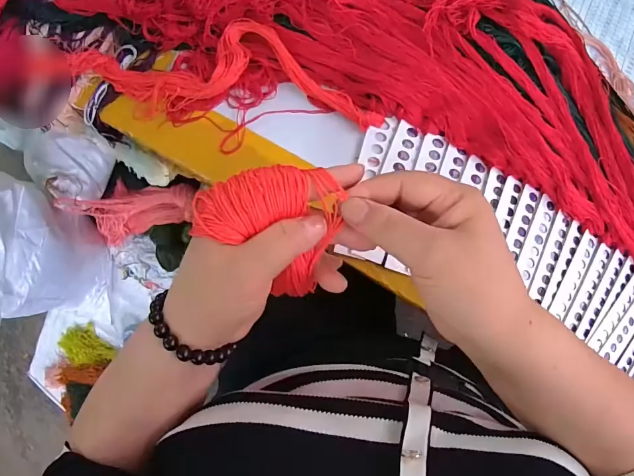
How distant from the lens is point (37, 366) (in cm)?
106.4

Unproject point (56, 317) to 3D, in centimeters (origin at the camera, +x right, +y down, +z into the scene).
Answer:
(-83.0, 20.8, 109.4)

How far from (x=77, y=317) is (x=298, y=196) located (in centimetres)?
111.3

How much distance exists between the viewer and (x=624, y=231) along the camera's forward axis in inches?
14.19

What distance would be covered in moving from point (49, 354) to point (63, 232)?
0.514m

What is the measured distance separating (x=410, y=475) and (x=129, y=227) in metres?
0.939

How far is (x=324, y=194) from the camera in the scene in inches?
9.70

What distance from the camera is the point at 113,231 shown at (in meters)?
0.952

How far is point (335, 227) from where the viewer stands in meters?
0.248

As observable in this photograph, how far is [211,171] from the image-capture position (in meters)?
0.415

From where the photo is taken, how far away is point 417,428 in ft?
0.777

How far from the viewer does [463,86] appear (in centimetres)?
36.1

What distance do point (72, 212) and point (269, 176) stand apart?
804 millimetres

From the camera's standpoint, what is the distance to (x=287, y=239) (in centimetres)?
23.2

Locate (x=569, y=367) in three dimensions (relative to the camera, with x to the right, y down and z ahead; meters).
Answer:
(0.153, 0.075, 0.207)

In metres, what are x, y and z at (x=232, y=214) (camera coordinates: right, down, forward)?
(-0.048, -0.014, 0.230)
